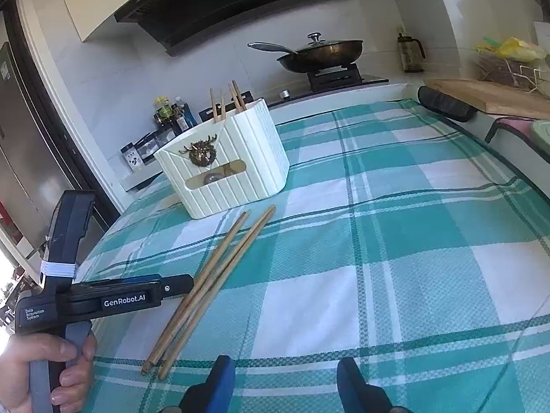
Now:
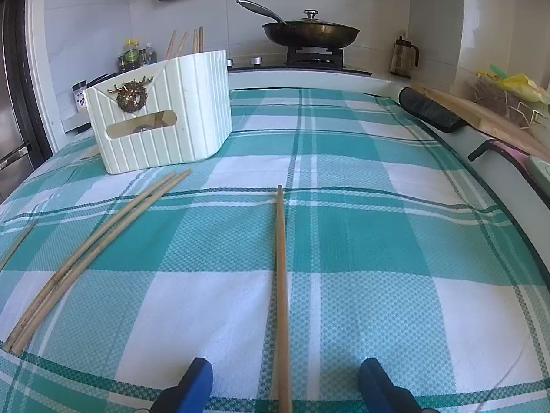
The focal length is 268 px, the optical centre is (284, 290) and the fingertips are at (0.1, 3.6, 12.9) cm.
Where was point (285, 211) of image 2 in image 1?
[353, 222]
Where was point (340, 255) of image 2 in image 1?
[400, 245]
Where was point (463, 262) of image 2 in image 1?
[494, 229]
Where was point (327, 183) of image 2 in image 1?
[379, 194]
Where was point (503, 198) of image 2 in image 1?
[520, 168]
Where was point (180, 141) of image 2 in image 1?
[252, 183]
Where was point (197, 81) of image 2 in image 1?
[254, 131]
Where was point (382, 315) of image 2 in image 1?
[436, 279]
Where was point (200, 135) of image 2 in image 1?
[268, 175]
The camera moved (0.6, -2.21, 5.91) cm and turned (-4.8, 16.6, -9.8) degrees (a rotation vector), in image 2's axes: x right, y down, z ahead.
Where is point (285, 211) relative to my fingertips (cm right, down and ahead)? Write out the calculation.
Same point in image 1: (353, 222)
Lens distortion: small
Without the rotation = (353, 222) rotated by (4.8, -16.6, 9.8) degrees = (287, 207)
Parallax in y = 207 - 211 = -4 px, too small to triangulate
Estimated depth ≈ 19.4 cm
Right of the camera ≈ 0.0 cm
Down from the camera ≈ -5.9 cm
Offset = (right, down, depth) - fingertips = (0.0, -5.9, 19.4) - (0.1, 3.6, 12.9) = (-0.1, -9.5, 6.5) cm
Between the fingers? no
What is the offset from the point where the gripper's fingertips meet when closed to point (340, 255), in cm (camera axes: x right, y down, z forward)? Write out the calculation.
Same point in image 1: (400, 245)
Lens distortion: too large to triangulate
Estimated depth ≈ 16.4 cm
Right of the camera = (x - centre x) · depth / focal length = (340 - 284) · 16.4 / 268 = 3.4 cm
Down from the camera = (y - centre y) · depth / focal length = (255 - 290) · 16.4 / 268 = -2.1 cm
Offset = (right, down, depth) - fingertips = (3.4, -2.1, 16.4) - (0.1, 3.6, 12.9) = (3.3, -5.7, 3.5) cm
Between the fingers? no
